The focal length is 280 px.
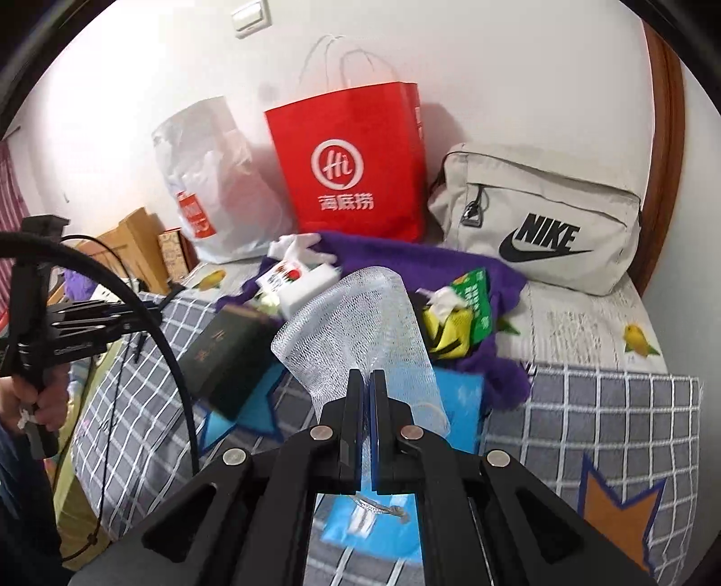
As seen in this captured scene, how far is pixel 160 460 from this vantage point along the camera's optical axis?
0.738ft

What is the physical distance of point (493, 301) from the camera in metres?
0.30

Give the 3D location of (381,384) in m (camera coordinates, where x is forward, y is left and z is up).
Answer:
(0.107, -0.006, -0.031)

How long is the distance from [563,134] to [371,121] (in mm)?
346

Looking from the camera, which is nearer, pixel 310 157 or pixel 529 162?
pixel 529 162

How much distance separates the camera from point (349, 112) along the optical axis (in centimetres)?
32.1

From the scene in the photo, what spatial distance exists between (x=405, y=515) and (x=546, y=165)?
1.416ft

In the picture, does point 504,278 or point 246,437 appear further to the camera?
point 504,278

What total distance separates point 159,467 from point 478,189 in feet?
1.82

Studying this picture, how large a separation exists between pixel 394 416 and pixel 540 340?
0.28m

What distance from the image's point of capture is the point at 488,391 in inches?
9.20

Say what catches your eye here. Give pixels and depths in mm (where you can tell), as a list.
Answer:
- blue box (455, 397): 198 mm
- dark green book (225, 356): 263 mm
- clear mesh bag (361, 334)
- grey Nike bag (541, 217): 306 mm

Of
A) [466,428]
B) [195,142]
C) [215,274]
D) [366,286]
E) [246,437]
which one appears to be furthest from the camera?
[215,274]

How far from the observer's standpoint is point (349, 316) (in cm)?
15.2

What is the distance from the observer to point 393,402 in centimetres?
9.9

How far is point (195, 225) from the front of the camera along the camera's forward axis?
445 mm

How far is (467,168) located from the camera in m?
0.35

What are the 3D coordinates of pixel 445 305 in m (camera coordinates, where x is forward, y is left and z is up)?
(0.282, -0.083, 0.001)
